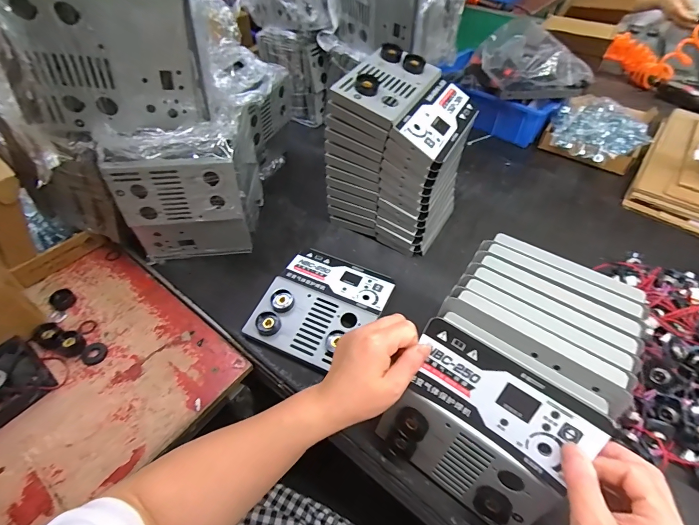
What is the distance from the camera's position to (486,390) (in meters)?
0.310

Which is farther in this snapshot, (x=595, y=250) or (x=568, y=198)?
(x=568, y=198)

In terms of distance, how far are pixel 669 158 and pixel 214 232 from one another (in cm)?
85.3

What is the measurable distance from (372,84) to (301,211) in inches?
11.04

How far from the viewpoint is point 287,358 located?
1.496 feet

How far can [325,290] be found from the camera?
502 mm

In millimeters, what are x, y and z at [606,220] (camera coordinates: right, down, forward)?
(449, -74, 629)

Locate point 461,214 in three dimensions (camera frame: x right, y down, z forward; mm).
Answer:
(197, -85, 635)

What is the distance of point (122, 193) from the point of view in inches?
18.34

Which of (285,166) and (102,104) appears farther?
(285,166)

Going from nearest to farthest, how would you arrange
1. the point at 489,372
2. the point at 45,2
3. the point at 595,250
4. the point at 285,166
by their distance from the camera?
the point at 489,372 → the point at 45,2 → the point at 595,250 → the point at 285,166

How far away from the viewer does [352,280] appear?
519 mm

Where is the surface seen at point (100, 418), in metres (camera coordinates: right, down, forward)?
(-0.303, 0.190, 0.437)

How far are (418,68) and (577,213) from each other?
387 mm

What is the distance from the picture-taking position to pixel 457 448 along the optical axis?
33.8cm

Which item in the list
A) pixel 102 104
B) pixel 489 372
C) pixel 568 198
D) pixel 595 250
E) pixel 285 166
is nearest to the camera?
pixel 489 372

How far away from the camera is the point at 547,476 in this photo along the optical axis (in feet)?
0.954

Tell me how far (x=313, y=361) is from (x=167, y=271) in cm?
28.3

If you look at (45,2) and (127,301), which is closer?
(45,2)

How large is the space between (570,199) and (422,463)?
1.824ft

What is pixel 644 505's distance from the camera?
237mm

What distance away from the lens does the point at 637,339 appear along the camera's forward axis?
293mm

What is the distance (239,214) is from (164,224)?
0.343 feet
